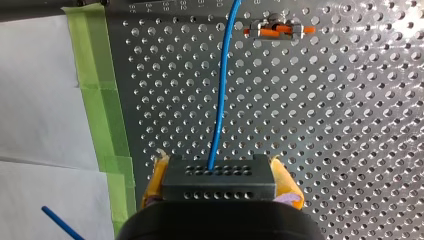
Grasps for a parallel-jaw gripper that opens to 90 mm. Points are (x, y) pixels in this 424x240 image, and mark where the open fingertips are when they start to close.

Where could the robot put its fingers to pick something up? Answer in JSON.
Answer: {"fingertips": [[270, 54], [274, 2]]}

